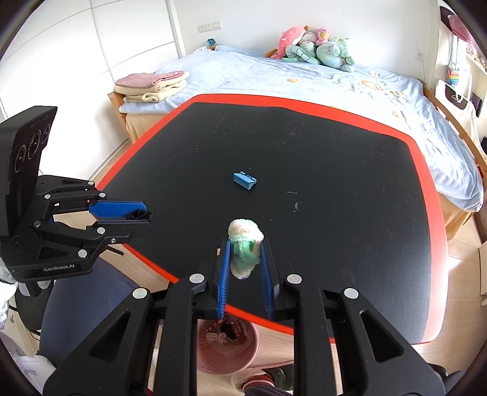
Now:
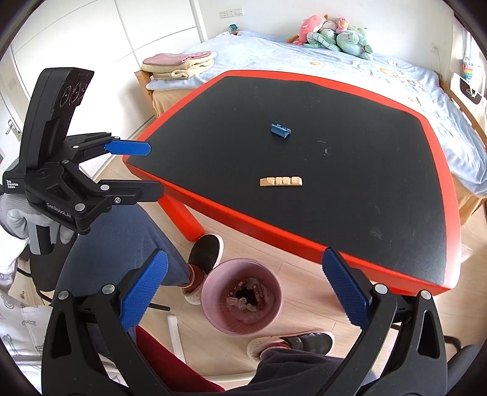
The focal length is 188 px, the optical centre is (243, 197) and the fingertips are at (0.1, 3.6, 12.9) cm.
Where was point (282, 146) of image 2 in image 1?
[245, 201]
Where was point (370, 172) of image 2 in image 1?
[348, 228]
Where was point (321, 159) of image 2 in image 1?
[290, 217]
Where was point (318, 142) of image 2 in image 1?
[287, 193]
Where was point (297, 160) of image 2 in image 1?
[262, 220]
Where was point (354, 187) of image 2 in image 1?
[327, 251]
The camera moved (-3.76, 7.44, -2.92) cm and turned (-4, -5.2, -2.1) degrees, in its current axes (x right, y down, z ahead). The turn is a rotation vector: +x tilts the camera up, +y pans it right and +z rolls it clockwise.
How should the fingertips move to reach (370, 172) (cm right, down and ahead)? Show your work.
Same point in image 1: (348, 228)
Lens distortion: too large to triangulate
Depth ≈ 24.8 cm
Right of the camera ≈ 20.4 cm
Down from the camera ≈ -4.1 cm
From the fingertips = (right, down, depth) − fingertips = (20.4, -4.1, 24.8) − (0.1, 3.6, 12.9) = (20.3, -7.7, 11.9) cm
Between the fingers? no
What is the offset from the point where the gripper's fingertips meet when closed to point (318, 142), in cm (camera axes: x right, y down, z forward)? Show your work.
Same point in image 1: (287, 193)
Lens distortion: too large to triangulate
Depth ≈ 30.1 cm
Right of the camera ≈ 13.1 cm
Down from the camera ≈ -9.7 cm
From the fingertips = (right, down, depth) − fingertips = (13.1, -9.7, 30.1) − (0.1, 3.6, 12.9) = (13.0, -13.3, 17.2) cm
Between the fingers? no
